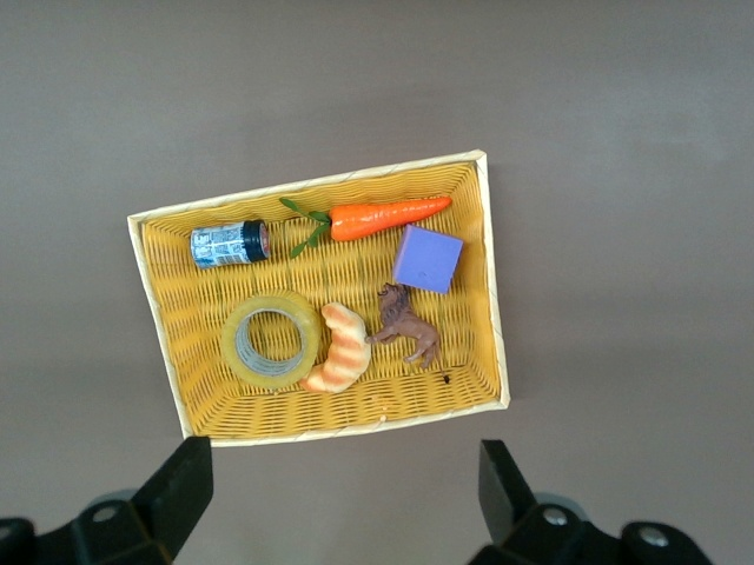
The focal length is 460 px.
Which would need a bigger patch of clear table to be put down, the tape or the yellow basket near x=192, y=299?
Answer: the yellow basket
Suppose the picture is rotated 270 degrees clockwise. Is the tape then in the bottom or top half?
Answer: bottom
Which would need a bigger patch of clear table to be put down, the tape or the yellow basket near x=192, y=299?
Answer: the yellow basket
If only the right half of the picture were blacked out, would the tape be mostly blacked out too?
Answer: no
